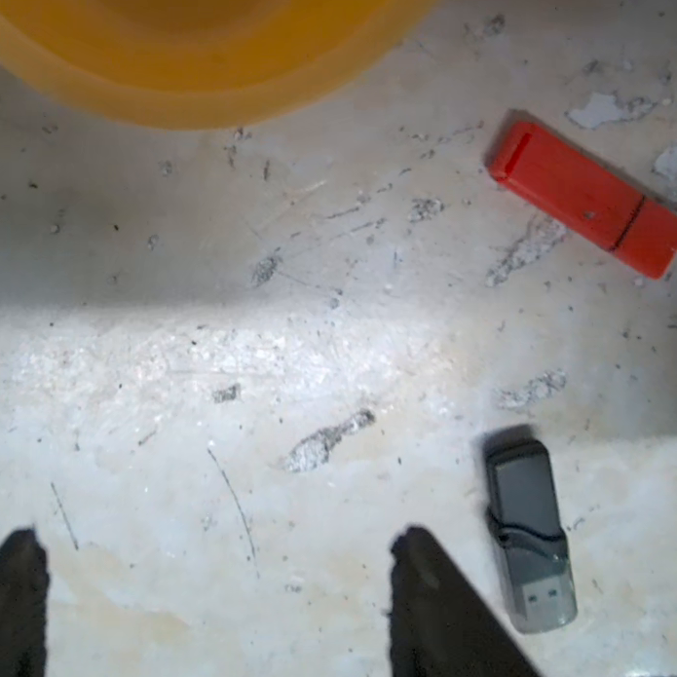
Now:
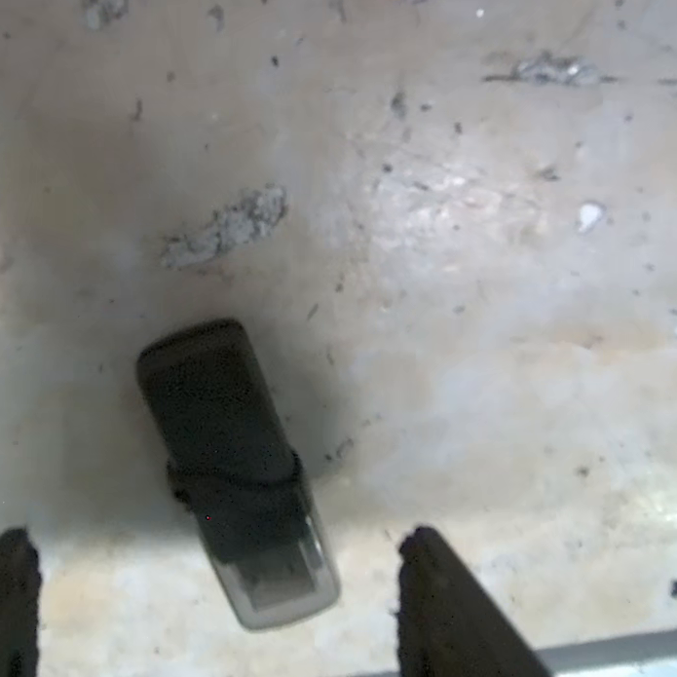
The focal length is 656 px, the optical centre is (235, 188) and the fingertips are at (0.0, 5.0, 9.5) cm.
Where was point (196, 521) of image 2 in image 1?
[505, 556]
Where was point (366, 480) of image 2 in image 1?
[587, 545]
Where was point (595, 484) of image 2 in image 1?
out of view
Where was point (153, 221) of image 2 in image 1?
[499, 382]
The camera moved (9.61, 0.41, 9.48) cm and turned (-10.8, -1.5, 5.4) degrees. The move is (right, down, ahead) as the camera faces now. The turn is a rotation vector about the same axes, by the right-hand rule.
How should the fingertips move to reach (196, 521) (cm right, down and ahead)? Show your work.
Match in image 1: (505, 556)
Lens distortion: small
With the camera's turn undone = (505, 556) rotated by (10.8, 1.5, -5.4) degrees = (529, 386)
Shift in x = 529 - 196 = 333 px
Pixels from centre = 529 - 235 = 294 px
Depth = (focal length * move right - pixels from centre * move ahead) / shift = (656 * 9.61 - 294 * 9.48) / 333 = (6304.16 - 2787.12) / 333 = 3517.04 / 333 = 10.6 cm
Right of the camera: about -0.6 cm
Down from the camera: about 5.0 cm
Offset = (right, down, depth) - fingertips = (-0.6, 5.0, 10.6) - (0.0, 5.0, 9.5) = (-0.6, 0.0, 1.1) cm
If I closed now, would that point be between the fingertips? maybe
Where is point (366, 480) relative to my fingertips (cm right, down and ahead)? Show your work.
Match in image 1: (587, 545)
Lens distortion: small
With the camera's turn undone = (587, 545) rotated by (10.8, 1.5, -5.4) degrees = (607, 370)
Shift in x = 607 - 366 = 241 px
Pixels from centre = 607 - 235 = 372 px
Depth = (focal length * move right - pixels from centre * move ahead) / shift = (656 * 9.61 - 372 * 9.48) / 241 = (6304.16 - 3526.56) / 241 = 2777.6 / 241 = 11.5 cm
Right of the camera: about 2.3 cm
Down from the camera: about 4.8 cm
Offset = (right, down, depth) - fingertips = (2.3, 4.8, 11.5) - (0.0, 5.0, 9.5) = (2.3, -0.2, 2.0) cm
If I closed now, would that point be between the fingertips? no
